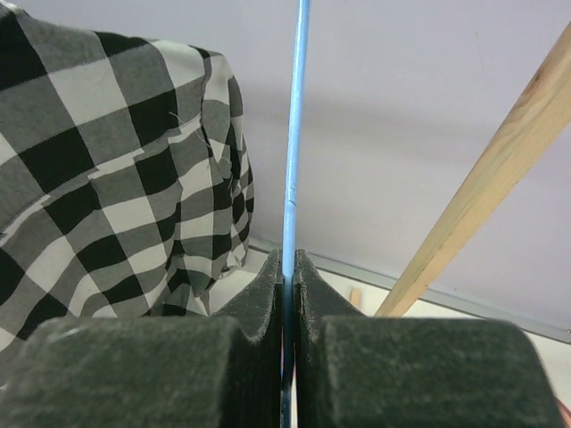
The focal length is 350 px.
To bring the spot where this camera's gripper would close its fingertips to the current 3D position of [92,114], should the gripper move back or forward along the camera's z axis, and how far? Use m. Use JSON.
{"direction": "forward", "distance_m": 0.105}

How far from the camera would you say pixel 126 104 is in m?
0.269

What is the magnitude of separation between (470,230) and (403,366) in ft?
0.628

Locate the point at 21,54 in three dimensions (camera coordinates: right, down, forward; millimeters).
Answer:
(-159, -97, 204)

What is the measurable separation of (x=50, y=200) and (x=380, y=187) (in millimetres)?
401

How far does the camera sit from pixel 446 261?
0.754 feet

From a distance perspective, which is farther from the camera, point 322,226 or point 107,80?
point 322,226

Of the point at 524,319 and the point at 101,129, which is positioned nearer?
the point at 101,129

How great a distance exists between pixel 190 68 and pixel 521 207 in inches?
17.31

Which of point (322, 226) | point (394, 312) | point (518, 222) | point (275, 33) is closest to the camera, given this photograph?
point (394, 312)

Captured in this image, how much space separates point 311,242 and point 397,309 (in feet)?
1.240

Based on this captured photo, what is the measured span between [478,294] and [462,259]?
0.115 m

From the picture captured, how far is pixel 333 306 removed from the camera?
0.085m

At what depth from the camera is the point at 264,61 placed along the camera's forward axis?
41.1cm

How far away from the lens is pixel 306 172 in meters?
0.535

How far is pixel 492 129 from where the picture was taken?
38.9 centimetres

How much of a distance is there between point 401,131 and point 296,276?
36.7cm

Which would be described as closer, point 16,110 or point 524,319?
point 16,110

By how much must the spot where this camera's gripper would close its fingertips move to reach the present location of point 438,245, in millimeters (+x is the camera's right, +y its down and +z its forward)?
(94, 1, 72)

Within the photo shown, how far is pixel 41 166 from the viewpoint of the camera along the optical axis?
0.246 metres

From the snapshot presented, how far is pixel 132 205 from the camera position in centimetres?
33.3

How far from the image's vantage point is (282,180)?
1.851 ft

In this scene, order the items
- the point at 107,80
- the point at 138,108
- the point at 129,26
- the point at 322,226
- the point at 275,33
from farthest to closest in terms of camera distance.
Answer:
the point at 322,226 > the point at 129,26 > the point at 275,33 > the point at 138,108 > the point at 107,80

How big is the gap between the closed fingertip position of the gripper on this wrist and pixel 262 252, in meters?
0.535

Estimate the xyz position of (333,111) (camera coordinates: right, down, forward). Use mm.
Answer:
(52, -134, 436)

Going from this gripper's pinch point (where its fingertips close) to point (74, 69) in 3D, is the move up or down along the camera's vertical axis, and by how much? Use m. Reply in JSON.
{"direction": "up", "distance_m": 0.114}

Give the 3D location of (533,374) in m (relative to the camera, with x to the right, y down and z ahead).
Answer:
(0.022, 0.014, 0.031)
